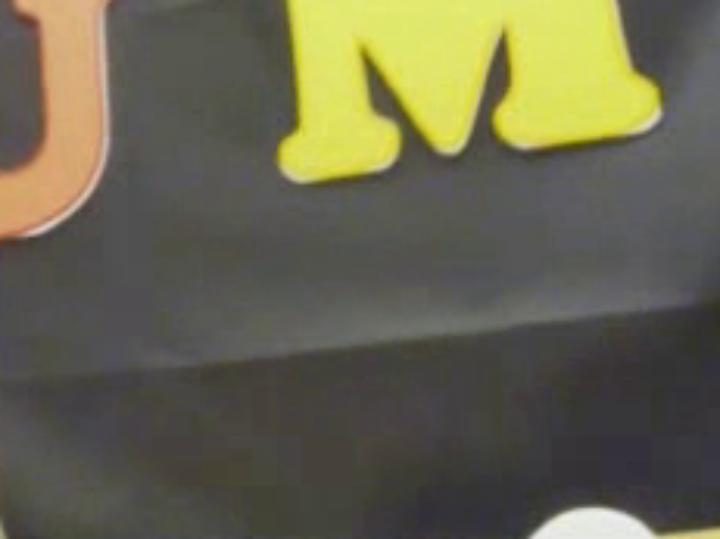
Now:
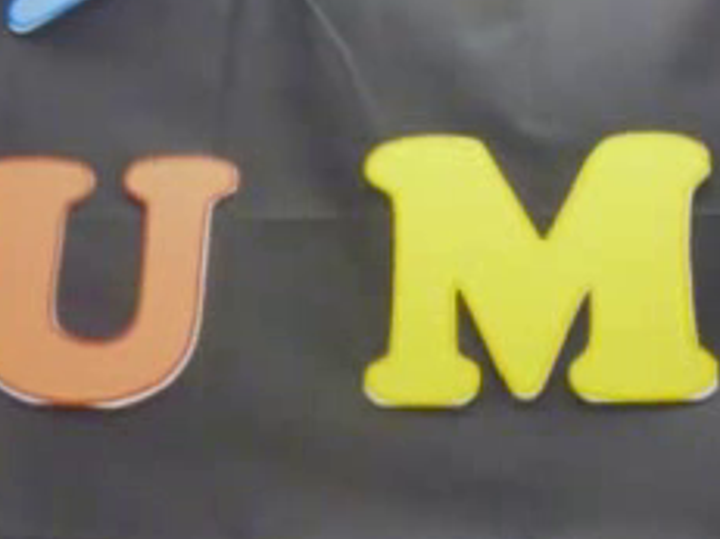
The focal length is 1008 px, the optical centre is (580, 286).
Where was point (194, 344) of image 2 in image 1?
[106, 152]
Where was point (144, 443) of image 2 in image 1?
[74, 266]
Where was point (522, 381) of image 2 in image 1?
[444, 135]
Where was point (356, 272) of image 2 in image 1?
[256, 46]
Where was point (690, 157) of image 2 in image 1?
out of view
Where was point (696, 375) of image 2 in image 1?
[635, 105]
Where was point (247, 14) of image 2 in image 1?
out of view
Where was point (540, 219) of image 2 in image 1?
out of view
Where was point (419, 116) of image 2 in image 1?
out of view
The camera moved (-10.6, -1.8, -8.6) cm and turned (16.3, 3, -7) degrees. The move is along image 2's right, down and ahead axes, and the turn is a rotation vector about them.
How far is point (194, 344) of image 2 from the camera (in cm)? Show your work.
Match in image 1: (106, 152)
Lens distortion: too large to triangulate
Depth: about 95.4 cm
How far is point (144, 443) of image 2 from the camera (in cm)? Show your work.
Match in image 1: (74, 266)
Lens distortion: too large to triangulate
Depth: about 92.7 cm
